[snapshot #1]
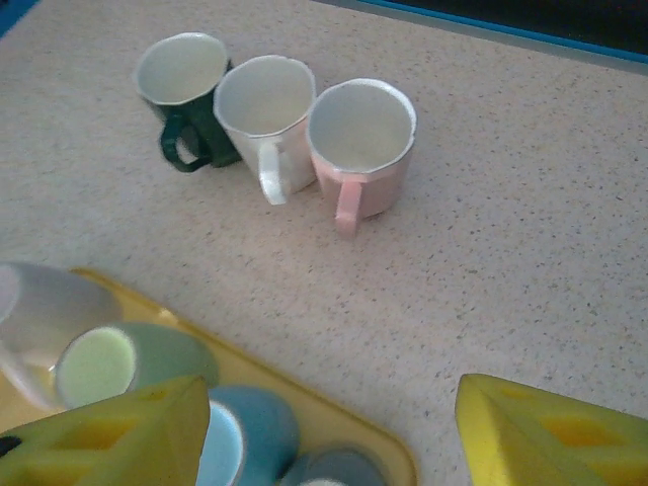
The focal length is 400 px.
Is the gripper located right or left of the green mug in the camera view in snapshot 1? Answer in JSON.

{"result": "right"}

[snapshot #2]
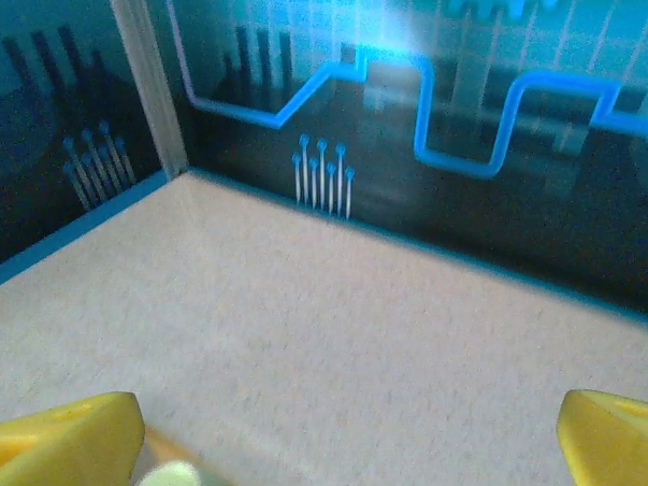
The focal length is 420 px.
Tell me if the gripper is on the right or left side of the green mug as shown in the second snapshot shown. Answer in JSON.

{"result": "right"}

